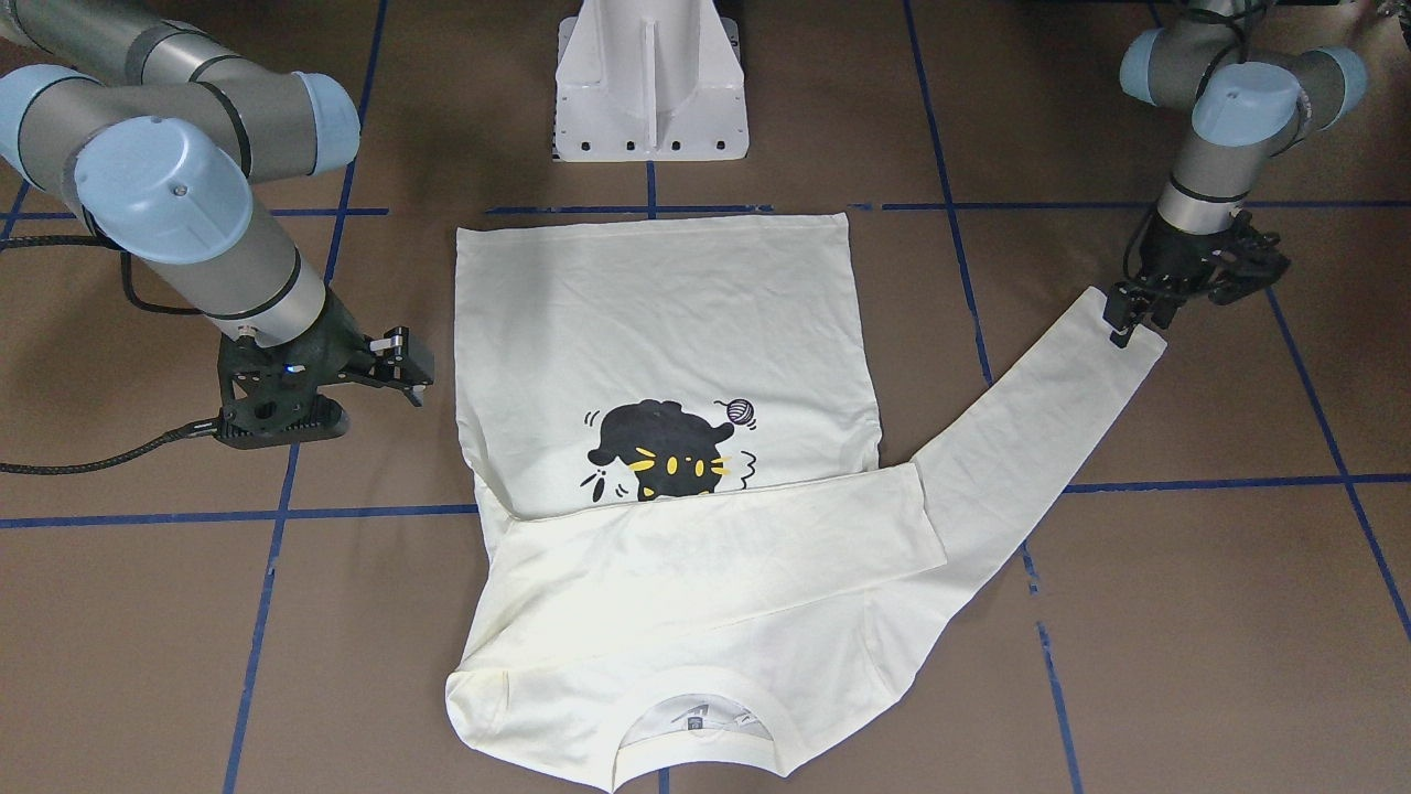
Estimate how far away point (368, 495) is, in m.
0.82
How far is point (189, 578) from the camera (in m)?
0.78
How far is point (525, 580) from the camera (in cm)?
78.4
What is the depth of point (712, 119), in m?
1.06
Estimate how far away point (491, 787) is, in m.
0.71
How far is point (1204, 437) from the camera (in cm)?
89.8
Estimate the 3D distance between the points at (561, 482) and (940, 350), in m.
0.48
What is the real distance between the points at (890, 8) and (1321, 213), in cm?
68.4
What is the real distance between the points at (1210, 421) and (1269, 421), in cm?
7.1
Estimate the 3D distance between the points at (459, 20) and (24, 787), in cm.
104.3
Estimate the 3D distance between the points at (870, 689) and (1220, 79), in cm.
66.3
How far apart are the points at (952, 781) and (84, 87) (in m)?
0.88
